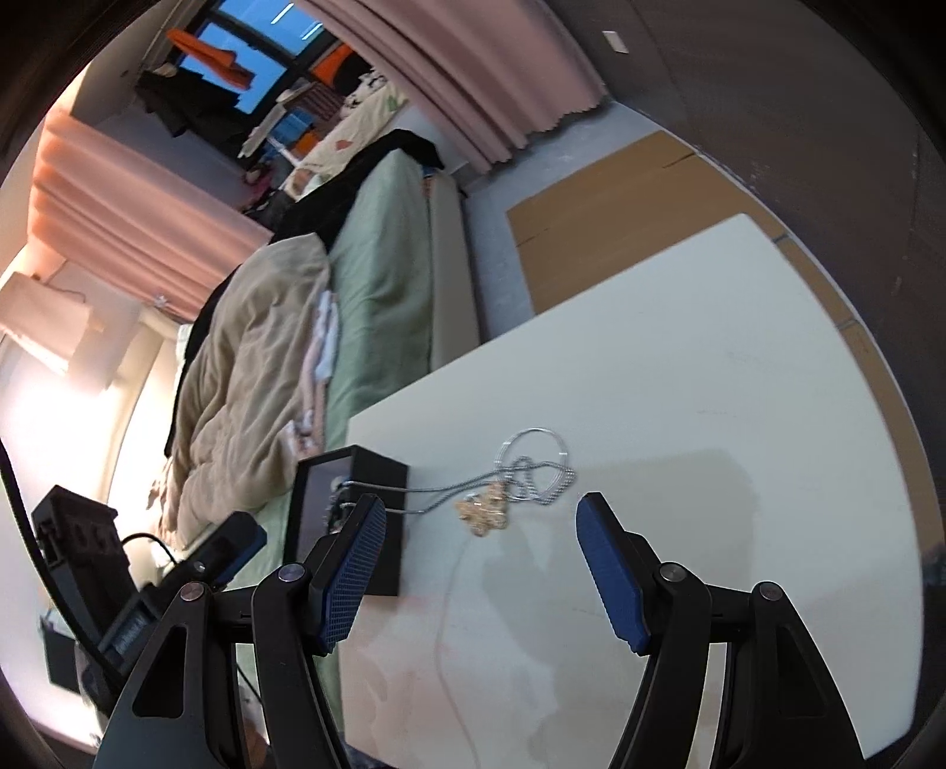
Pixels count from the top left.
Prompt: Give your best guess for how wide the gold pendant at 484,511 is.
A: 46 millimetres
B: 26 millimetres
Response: B

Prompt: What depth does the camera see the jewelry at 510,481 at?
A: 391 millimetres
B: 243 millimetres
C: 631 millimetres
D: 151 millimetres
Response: B

